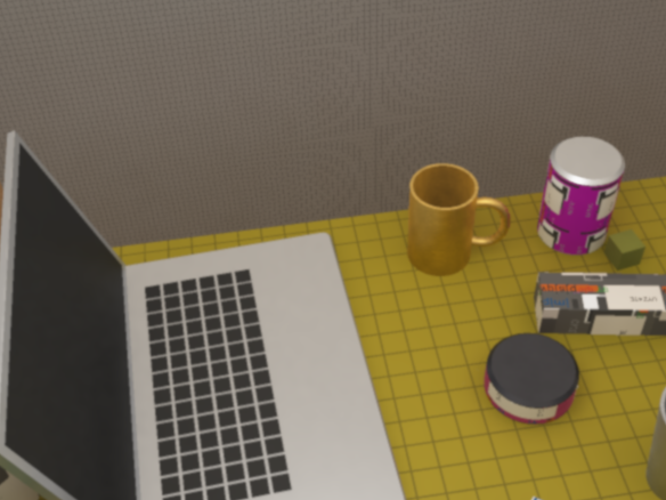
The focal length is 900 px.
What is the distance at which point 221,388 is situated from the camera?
0.86 metres

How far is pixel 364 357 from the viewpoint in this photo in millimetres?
878

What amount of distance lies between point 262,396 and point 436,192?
289mm

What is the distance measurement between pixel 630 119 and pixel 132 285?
83.5 cm

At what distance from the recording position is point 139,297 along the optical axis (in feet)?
3.08

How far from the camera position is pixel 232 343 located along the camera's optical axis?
0.90 metres

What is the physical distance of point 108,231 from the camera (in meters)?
1.40

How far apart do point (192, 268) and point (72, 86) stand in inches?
15.25

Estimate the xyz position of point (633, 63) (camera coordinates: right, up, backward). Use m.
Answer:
(0.436, 0.271, -1.314)

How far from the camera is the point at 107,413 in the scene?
30.78 inches

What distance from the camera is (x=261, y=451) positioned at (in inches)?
31.87

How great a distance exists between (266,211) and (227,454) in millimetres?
657

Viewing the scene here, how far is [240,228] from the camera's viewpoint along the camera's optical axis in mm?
1438

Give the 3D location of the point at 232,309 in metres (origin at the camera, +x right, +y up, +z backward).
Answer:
(-0.103, -0.061, -0.923)

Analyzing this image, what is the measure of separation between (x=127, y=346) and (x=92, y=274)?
0.08 m

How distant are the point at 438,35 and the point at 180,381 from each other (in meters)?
0.62

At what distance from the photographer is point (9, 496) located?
750 millimetres

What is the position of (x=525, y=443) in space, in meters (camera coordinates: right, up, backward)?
(0.174, -0.176, -0.822)
